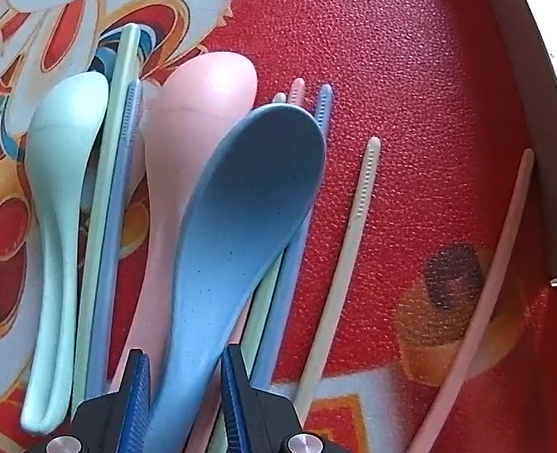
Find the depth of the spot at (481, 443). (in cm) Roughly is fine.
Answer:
12 centimetres
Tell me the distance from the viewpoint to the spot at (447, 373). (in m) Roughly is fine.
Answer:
0.12 metres
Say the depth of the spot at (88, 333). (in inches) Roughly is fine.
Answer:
5 inches
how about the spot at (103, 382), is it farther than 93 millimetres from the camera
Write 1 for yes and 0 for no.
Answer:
1
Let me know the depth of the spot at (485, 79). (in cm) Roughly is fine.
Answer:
15 centimetres
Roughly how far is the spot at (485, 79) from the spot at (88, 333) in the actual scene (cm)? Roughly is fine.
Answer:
17 centimetres
